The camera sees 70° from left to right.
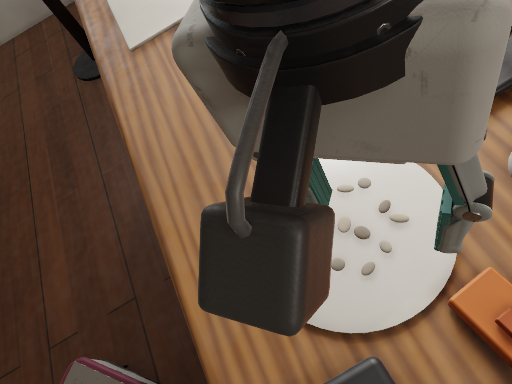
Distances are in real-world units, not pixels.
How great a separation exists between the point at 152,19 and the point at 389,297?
785mm

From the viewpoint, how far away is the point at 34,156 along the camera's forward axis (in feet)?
6.63

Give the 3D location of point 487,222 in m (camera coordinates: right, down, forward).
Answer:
(0.275, 0.036, 0.434)

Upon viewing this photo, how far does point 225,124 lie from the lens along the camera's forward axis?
123 mm

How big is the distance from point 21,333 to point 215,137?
4.608ft

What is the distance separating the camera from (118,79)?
791 mm

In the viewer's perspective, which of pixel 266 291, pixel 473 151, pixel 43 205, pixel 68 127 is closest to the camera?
pixel 266 291

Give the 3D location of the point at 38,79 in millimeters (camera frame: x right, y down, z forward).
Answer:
(-1425, -737, 2399)

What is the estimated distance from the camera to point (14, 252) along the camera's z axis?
1.72 metres

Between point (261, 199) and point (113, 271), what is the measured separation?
1.57m

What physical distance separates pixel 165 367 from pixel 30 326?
657 mm

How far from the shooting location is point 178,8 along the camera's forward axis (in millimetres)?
842

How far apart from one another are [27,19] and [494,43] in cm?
345.1

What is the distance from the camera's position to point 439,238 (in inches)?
7.44

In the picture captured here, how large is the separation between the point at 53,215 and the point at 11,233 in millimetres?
237

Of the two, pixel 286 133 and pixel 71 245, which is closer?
pixel 286 133

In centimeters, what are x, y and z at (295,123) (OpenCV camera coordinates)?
(0.9, -1.5, 8.1)

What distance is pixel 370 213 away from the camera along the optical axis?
471 millimetres

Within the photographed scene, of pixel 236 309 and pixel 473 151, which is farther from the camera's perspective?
pixel 473 151

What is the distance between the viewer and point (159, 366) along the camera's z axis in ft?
4.13

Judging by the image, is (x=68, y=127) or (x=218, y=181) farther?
(x=68, y=127)

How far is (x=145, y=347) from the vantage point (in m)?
1.31

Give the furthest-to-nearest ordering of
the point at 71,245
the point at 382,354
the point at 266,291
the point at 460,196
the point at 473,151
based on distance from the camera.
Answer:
the point at 71,245 → the point at 382,354 → the point at 460,196 → the point at 473,151 → the point at 266,291
